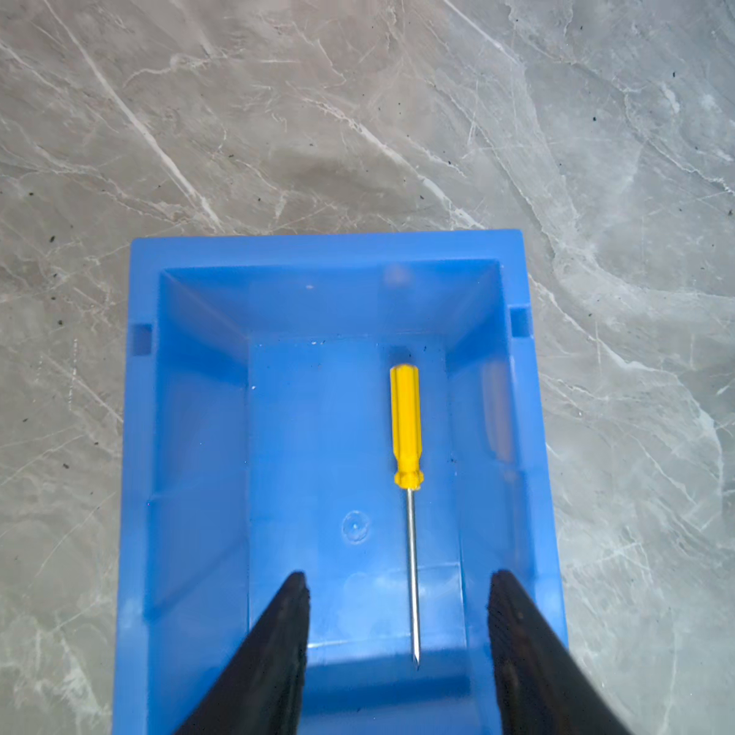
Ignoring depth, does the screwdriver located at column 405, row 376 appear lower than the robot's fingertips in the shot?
No.
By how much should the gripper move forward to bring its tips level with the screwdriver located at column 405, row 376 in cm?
The screwdriver located at column 405, row 376 is 15.6 centimeters ahead.
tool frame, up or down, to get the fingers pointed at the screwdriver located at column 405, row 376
Move down.
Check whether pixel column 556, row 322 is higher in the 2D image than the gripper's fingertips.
Yes.
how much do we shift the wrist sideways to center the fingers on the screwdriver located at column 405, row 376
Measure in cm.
Roughly 0.3 centimeters to the right.
